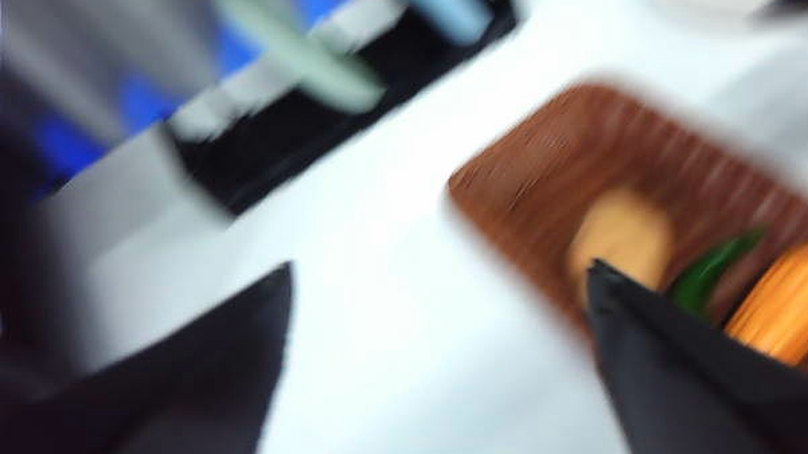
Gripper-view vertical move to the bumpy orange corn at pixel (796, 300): down
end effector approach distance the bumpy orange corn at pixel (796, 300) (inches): 8
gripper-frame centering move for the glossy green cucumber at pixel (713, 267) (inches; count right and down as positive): [8, 6]
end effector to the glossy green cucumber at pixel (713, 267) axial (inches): 11
